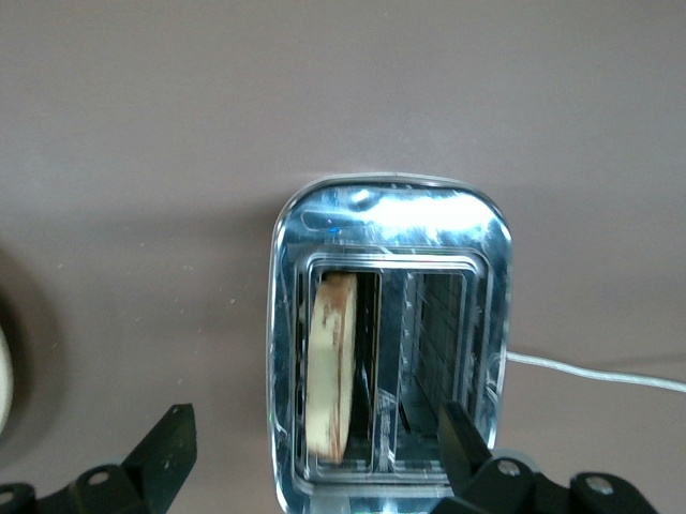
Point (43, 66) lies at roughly 15.5 in from the camera.
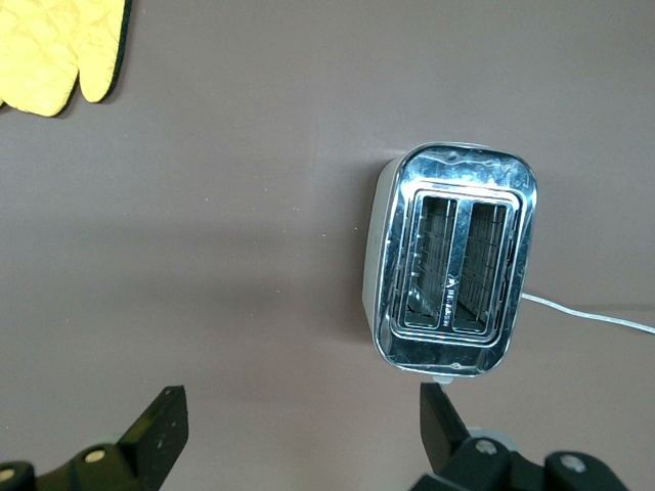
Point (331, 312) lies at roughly 23.8 in from the camera.
